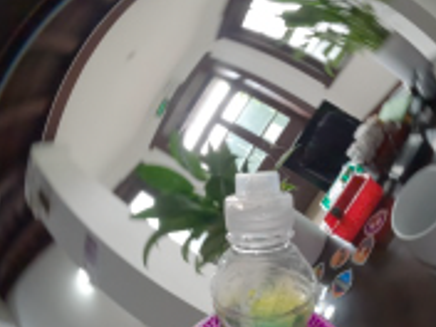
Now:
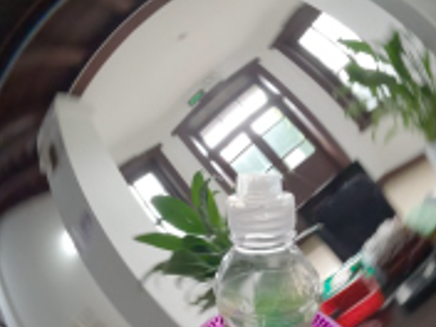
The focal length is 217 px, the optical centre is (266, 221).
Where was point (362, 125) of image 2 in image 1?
[328, 81]
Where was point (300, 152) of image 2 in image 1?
[276, 125]
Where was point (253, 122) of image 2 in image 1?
[223, 112]
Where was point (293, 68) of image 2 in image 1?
[246, 50]
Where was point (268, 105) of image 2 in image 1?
[232, 91]
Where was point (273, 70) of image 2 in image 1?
[227, 58]
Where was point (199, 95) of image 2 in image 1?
[164, 104]
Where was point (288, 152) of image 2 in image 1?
[265, 129]
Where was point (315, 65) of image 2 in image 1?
[265, 41]
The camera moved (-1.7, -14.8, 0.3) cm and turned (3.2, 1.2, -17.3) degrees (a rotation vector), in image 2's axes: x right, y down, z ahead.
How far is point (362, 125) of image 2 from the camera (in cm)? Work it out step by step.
Match in image 1: (328, 81)
Lens distortion: too large to triangulate
Depth by eye ≈ 281.6 cm
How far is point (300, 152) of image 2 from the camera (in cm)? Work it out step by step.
Match in image 1: (276, 125)
Lens distortion: too large to triangulate
Depth by eye ≈ 347.7 cm
